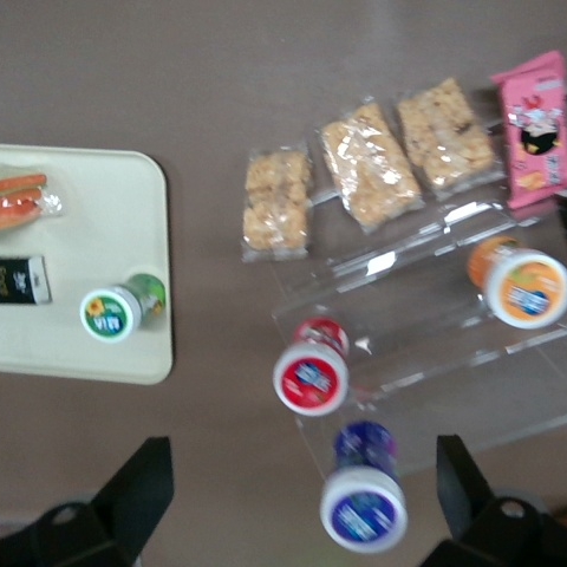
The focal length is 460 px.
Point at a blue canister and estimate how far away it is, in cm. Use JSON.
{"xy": [364, 516], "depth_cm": 29.8}
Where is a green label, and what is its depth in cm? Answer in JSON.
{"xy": [104, 315], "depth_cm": 44.0}
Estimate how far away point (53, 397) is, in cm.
56.4
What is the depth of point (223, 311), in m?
0.519
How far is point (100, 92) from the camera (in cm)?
46.9
